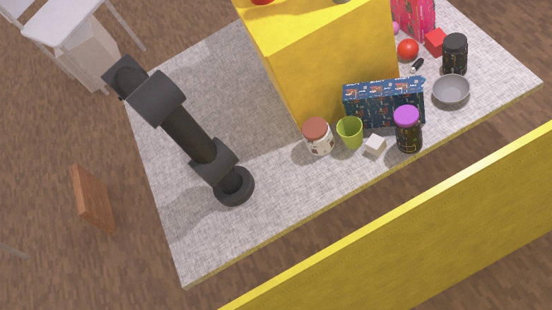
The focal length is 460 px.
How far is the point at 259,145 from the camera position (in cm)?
151.2

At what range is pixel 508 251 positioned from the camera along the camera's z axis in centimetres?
167.3

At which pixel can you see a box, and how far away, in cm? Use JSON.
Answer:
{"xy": [382, 99], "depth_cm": 128.4}

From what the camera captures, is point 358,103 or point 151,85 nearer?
point 151,85

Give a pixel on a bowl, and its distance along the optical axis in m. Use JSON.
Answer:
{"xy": [451, 88], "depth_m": 1.389}

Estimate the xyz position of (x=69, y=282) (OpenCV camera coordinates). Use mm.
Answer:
(-1023, 630, 2269)

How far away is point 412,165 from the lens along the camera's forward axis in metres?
2.02

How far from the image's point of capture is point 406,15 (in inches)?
58.43

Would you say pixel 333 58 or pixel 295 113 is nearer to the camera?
pixel 333 58

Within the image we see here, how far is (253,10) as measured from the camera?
126.9 centimetres

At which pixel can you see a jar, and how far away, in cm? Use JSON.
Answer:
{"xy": [317, 135], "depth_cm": 133.4}

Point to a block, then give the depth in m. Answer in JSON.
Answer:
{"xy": [375, 145], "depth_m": 1.324}

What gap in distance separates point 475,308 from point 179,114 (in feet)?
4.15

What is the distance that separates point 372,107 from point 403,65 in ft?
0.90

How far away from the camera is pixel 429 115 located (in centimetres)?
137.0

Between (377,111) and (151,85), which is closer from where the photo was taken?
(151,85)

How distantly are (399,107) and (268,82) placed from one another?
559mm

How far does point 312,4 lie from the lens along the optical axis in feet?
3.96

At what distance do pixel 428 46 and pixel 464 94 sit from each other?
0.22 m

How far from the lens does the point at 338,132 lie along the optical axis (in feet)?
4.42

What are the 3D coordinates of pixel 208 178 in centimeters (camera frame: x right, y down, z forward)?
(-18.7, 6.4, 126.6)
